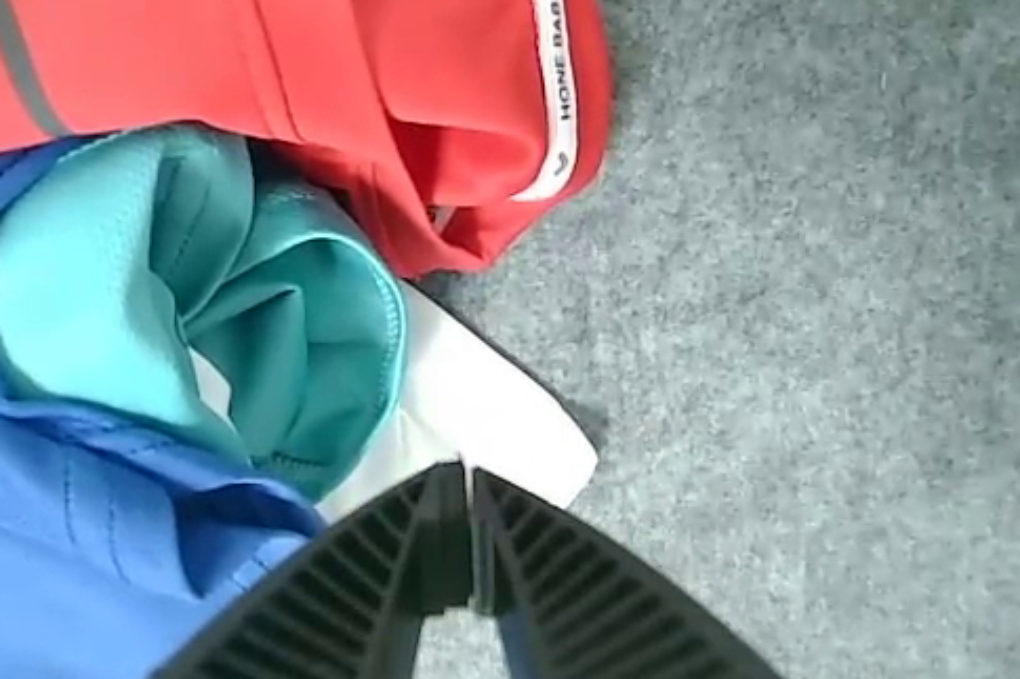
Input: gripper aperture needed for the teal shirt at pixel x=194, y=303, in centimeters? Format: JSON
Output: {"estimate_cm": 8.6}
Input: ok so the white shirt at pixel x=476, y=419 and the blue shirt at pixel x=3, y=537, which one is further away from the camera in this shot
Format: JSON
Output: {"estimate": "white shirt"}
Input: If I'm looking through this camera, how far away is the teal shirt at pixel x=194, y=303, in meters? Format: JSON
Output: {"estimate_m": 0.191}
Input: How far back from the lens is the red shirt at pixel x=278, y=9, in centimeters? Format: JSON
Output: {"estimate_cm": 15.7}
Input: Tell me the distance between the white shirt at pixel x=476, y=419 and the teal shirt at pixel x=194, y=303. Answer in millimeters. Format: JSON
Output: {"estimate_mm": 88}
